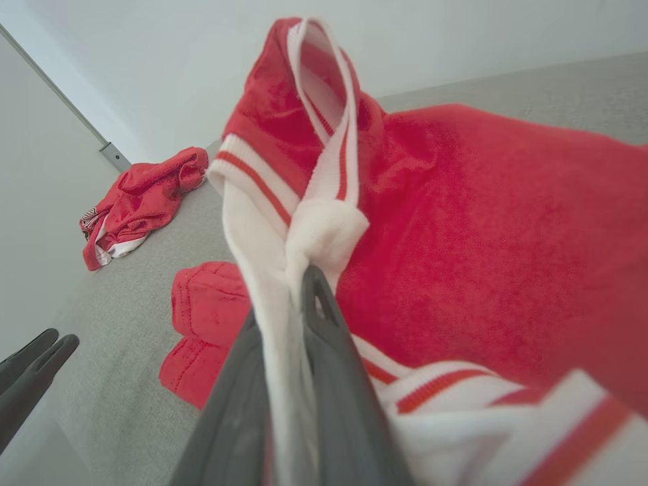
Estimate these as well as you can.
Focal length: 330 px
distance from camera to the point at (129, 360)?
About 27.7 cm
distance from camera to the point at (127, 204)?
About 41.2 cm
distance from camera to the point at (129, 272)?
About 37.6 cm
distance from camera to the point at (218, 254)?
About 30.4 cm
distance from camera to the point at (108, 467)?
About 22.2 cm
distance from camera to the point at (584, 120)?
About 22.7 cm
